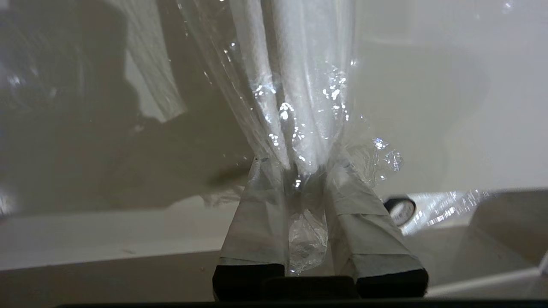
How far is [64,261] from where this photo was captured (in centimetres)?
40.9

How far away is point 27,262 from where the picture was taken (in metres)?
0.395

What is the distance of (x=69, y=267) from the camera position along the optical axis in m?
0.408

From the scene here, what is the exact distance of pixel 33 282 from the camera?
0.381 metres

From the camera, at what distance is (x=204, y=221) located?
44.4 centimetres

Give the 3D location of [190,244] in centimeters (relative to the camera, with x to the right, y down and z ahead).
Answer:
(-13.7, 13.9, 45.9)

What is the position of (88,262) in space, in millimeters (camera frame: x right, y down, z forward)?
(-281, 154, 420)

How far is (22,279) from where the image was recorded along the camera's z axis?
0.382m

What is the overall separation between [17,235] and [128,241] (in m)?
0.136

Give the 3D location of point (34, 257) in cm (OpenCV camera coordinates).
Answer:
(-34.1, 13.9, 39.5)

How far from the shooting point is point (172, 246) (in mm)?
452

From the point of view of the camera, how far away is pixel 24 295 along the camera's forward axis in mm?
365

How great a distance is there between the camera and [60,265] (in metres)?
0.408

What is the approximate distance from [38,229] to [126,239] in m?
0.110

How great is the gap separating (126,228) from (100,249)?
54 millimetres
